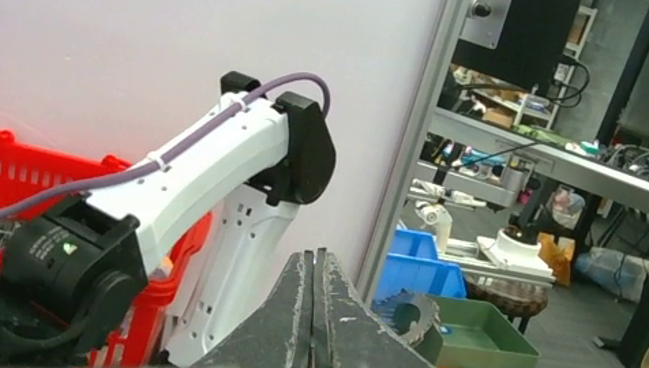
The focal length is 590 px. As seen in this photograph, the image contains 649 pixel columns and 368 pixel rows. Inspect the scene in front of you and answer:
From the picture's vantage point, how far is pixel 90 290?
1.189ft

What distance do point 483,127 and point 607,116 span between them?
15.644 ft

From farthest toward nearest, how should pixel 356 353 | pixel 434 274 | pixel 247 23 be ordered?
pixel 434 274
pixel 247 23
pixel 356 353

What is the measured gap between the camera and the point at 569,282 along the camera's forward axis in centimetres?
393.8

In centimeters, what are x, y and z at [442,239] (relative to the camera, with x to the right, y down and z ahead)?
(28.1, 13.2, 140.7)

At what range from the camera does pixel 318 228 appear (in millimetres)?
925

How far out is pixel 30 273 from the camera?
0.364m

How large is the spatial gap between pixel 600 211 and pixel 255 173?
409.2 cm

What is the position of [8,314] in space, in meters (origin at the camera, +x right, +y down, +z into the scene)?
(-0.188, 0.078, 0.348)

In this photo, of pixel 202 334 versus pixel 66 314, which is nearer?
pixel 66 314

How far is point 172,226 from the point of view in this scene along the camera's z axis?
42.5 centimetres

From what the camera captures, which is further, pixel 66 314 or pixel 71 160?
pixel 71 160

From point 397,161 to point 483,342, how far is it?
427mm

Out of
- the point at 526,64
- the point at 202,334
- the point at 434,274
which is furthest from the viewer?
the point at 434,274

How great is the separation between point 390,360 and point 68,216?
0.360 m

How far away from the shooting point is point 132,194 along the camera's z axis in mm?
413

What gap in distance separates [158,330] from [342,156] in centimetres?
39.4

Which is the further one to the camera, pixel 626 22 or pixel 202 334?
pixel 626 22

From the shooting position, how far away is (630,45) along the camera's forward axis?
199.36 inches

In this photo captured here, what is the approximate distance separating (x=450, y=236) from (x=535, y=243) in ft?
0.736

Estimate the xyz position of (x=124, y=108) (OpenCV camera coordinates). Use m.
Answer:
(-0.280, -0.106, 0.824)

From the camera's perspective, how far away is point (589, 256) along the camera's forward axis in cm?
398.6

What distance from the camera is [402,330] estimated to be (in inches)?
41.20
